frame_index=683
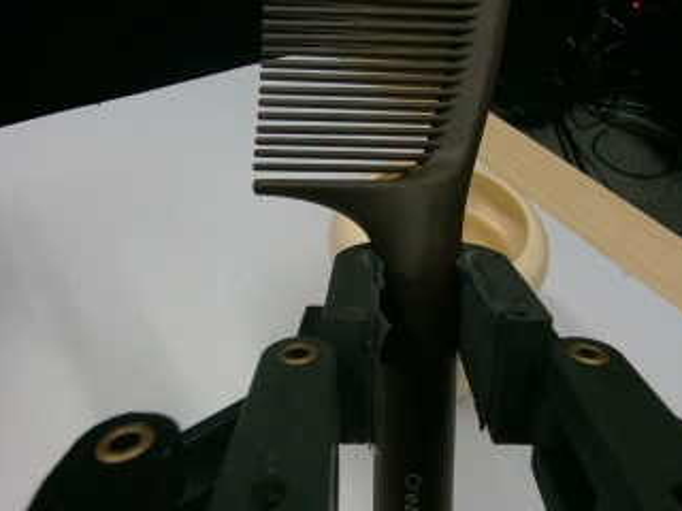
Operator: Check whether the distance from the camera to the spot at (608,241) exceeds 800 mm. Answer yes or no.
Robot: No
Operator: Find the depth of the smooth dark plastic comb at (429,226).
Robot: ~94 mm
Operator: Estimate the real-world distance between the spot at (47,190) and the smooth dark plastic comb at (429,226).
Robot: ~363 mm
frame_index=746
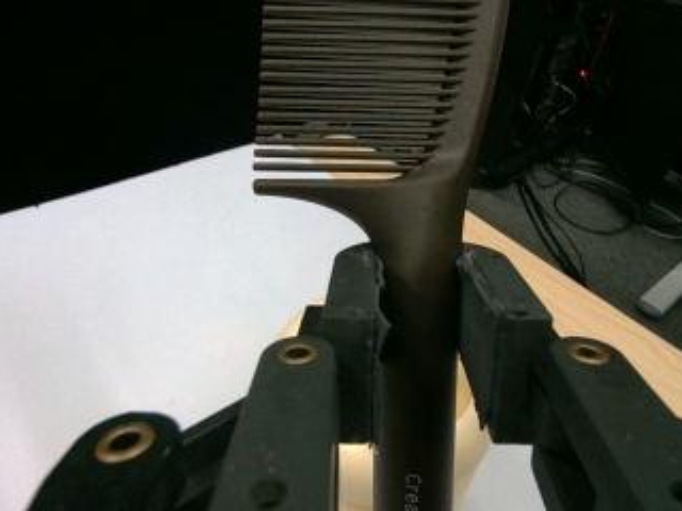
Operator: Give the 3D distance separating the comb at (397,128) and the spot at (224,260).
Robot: ~307 mm
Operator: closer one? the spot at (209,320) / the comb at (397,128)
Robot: The comb at (397,128)
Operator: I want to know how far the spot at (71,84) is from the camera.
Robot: ~549 mm
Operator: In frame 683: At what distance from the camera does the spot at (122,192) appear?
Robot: ~365 mm
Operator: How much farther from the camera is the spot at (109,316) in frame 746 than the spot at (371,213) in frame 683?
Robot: 240 mm
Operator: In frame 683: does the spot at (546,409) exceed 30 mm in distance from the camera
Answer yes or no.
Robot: Yes
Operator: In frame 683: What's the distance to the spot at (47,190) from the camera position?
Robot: ~365 mm
